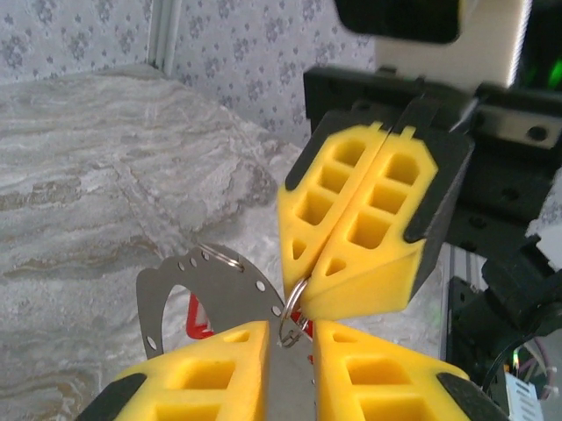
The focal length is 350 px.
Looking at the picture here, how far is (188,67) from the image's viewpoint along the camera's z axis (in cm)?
80.1

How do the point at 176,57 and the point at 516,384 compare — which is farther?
the point at 176,57

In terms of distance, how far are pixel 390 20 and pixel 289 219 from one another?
70 millimetres

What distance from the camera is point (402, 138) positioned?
0.11 meters

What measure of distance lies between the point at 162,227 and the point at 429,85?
0.35 metres

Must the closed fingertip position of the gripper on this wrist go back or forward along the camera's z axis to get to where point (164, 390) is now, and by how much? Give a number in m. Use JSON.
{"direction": "back", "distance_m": 0.033}

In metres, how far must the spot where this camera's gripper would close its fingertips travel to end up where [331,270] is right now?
0.02

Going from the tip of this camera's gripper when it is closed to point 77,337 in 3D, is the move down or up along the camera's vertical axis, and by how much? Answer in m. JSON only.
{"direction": "down", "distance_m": 0.071}

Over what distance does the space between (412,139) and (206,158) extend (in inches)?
18.57

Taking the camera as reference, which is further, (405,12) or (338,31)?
(338,31)

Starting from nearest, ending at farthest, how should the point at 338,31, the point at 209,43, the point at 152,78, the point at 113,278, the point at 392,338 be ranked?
the point at 113,278
the point at 392,338
the point at 338,31
the point at 152,78
the point at 209,43

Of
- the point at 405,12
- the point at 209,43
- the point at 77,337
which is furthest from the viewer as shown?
the point at 209,43

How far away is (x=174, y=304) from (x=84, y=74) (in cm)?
51.1

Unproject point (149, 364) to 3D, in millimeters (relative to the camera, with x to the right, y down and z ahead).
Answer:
(-27, 31, 68)

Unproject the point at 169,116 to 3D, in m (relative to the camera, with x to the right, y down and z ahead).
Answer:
(-0.205, -0.168, 0.609)

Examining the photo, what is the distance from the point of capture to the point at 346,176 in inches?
4.52

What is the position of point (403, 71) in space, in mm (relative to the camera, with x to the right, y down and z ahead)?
(48, -57, 139)

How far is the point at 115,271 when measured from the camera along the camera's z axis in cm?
34.4

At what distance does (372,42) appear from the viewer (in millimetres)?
628

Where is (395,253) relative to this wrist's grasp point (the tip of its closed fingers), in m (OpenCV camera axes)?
(0.030, -0.023, 0.005)

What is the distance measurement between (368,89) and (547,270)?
334 millimetres

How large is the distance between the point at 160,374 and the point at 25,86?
0.64 meters

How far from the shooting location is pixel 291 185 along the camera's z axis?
0.389 ft

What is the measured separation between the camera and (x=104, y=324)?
11.85 inches

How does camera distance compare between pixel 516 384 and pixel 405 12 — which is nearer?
pixel 405 12

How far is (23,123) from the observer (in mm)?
463

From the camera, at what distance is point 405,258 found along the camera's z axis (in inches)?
3.80
